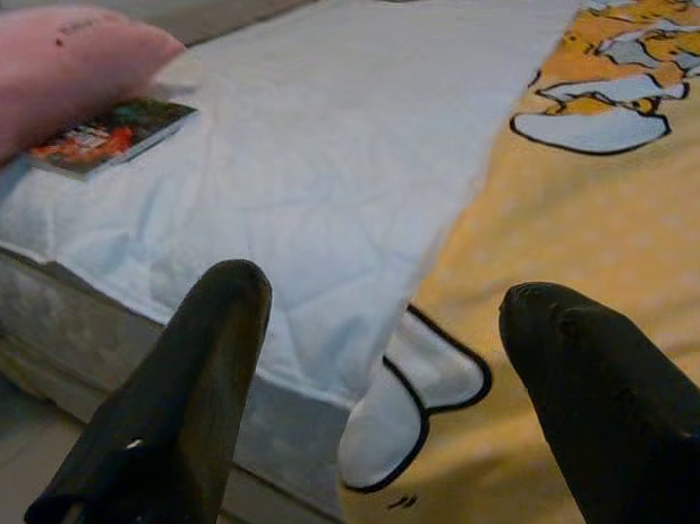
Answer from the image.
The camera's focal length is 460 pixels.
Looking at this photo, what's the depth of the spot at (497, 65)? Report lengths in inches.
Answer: about 25.9 in
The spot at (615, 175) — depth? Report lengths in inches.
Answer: about 14.4 in
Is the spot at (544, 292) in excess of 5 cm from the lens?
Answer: yes
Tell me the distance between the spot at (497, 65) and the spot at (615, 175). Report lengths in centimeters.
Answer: about 36.2 cm
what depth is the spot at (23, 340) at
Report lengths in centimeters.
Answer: about 76.2 cm
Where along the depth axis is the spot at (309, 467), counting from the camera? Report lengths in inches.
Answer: about 16.6 in
